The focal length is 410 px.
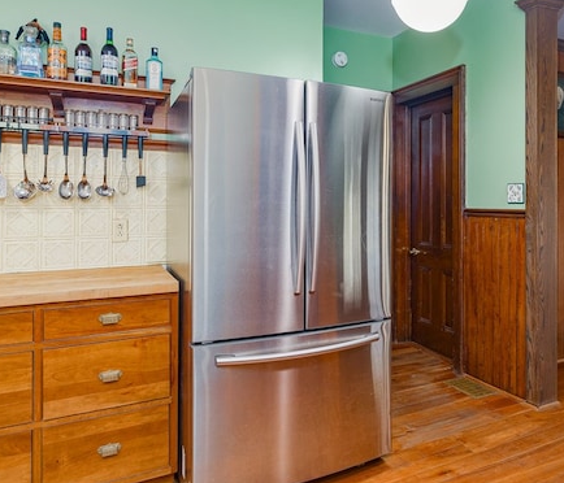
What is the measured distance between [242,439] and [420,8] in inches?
83.7

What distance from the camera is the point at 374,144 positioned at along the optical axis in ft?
6.29

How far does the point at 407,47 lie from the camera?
11.7 feet

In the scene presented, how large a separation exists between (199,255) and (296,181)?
515mm

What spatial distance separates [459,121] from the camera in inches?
123

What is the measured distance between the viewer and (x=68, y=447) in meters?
1.60

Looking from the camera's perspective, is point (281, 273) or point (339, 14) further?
point (339, 14)

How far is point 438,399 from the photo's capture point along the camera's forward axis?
2.87 m

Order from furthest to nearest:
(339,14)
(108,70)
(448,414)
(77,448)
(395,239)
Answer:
(395,239) → (339,14) → (448,414) → (108,70) → (77,448)

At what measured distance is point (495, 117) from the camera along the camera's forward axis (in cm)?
291

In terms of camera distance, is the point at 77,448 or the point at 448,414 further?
the point at 448,414

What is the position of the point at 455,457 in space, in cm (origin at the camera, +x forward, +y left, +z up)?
(223, -85, -108)

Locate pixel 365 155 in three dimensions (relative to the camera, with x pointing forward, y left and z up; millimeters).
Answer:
(1891, -371, 398)

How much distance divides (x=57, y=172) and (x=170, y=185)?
0.60 m

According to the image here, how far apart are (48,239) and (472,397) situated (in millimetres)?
2796

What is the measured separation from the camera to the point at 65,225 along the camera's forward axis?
202cm

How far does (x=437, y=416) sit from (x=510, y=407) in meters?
0.51

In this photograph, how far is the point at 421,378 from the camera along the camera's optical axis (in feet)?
10.5

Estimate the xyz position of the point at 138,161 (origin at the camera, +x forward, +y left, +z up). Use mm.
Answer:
(2169, 804, 447)

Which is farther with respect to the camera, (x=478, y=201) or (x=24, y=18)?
(x=478, y=201)

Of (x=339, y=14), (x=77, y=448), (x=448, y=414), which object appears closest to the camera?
(x=77, y=448)

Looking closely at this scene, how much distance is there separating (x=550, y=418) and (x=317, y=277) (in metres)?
1.88

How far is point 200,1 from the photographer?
2.27 meters
